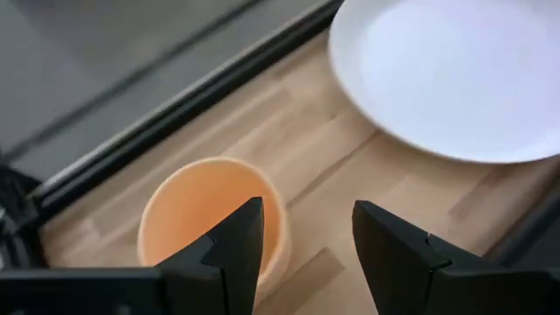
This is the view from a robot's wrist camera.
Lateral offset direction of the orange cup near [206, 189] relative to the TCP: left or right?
left

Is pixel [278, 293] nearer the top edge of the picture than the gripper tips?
no

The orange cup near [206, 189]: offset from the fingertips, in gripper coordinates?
left by 0.062 metres, down by 0.029 metres and forward by 0.077 metres

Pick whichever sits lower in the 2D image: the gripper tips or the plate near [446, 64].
the gripper tips

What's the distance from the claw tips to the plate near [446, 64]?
0.296 metres

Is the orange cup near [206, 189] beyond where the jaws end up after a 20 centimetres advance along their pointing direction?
no

